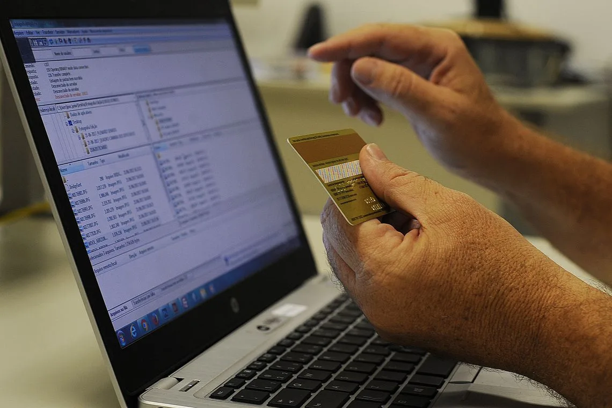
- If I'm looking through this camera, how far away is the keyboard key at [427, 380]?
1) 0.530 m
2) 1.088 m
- 1)
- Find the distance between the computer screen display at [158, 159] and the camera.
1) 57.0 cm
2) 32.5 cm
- 1)
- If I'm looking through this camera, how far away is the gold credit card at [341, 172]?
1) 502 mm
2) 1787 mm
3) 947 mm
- 1)
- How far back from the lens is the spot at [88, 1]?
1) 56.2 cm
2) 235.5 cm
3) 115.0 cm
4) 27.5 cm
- 1)
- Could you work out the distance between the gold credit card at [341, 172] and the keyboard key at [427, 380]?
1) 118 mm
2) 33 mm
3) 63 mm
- 1)
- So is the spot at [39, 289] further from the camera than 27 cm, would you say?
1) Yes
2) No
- 1)
